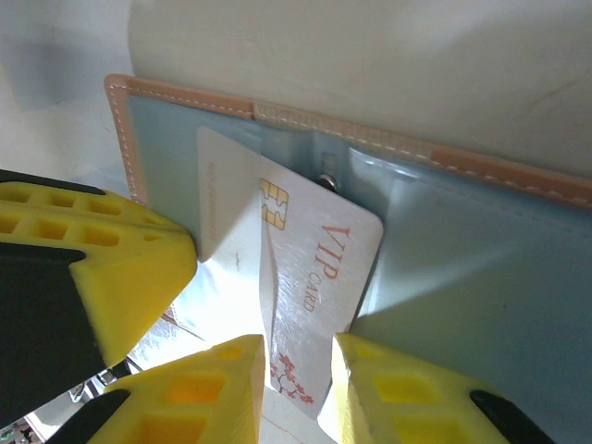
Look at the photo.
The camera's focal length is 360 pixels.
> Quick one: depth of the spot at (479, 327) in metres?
0.074m
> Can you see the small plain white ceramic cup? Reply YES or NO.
NO
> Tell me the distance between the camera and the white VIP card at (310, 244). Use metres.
0.088m
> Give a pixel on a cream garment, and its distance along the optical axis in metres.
This photo doesn't show any cream garment.
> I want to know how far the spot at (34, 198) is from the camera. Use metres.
0.111m
